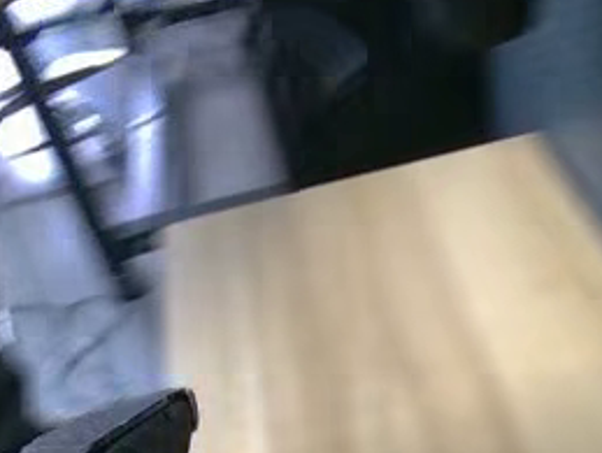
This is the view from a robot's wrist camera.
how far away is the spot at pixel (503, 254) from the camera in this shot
56.4 centimeters
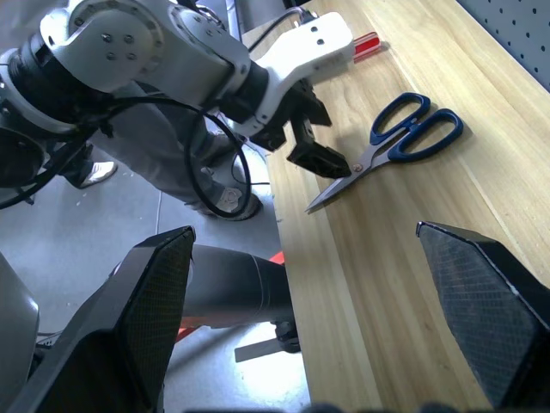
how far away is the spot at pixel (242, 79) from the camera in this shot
25.1 centimeters
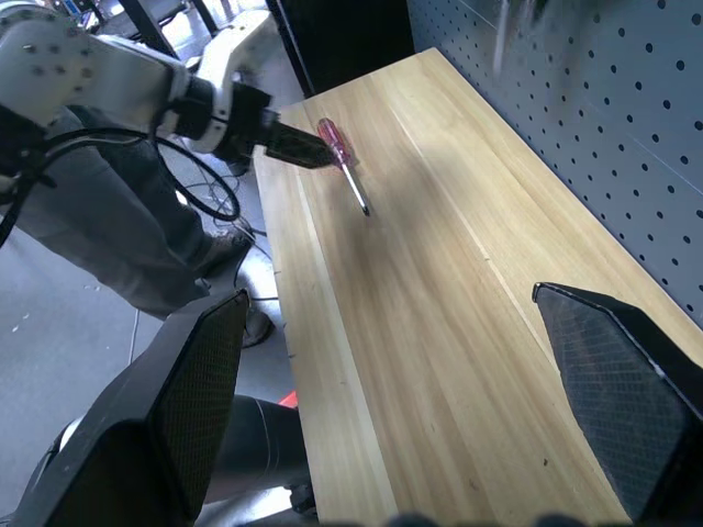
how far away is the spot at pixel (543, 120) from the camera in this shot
37.8 centimeters
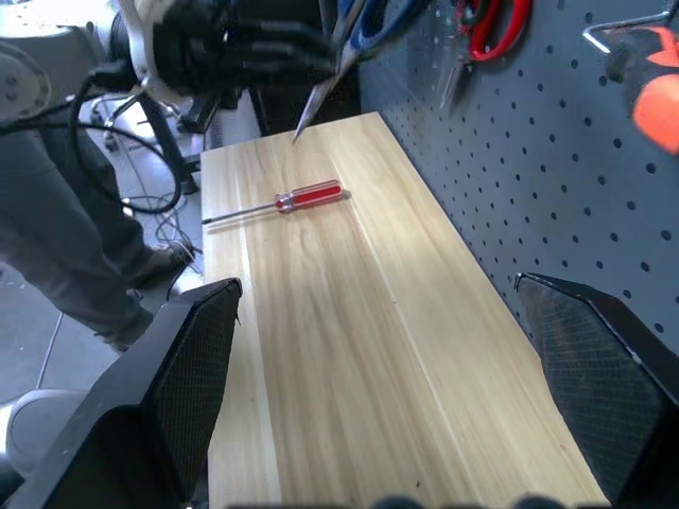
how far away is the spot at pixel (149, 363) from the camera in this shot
6.7 centimeters
